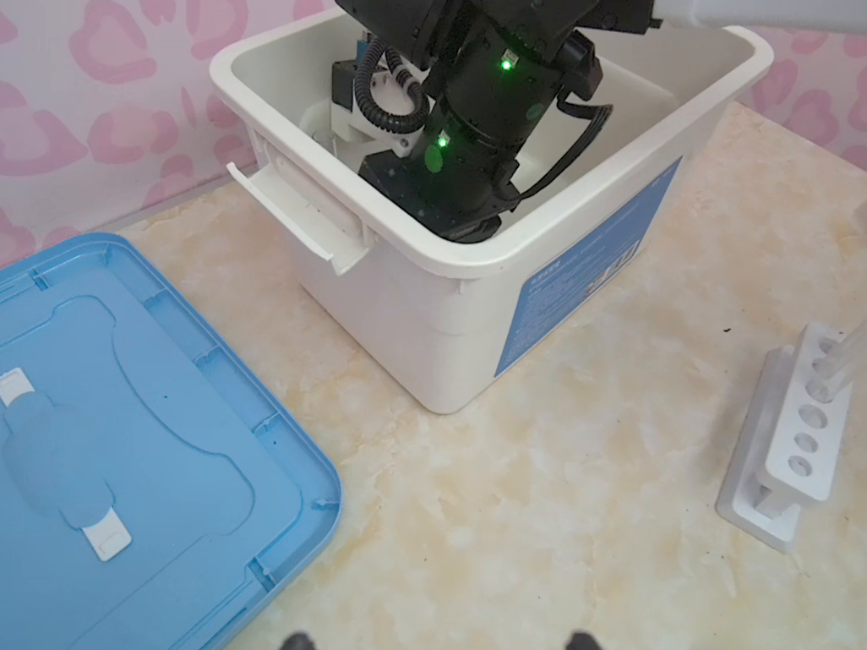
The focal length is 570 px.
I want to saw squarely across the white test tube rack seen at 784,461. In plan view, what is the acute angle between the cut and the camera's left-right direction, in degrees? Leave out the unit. 29
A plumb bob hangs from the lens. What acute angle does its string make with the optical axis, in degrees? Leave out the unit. 40
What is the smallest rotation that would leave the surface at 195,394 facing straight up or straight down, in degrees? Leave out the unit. 1
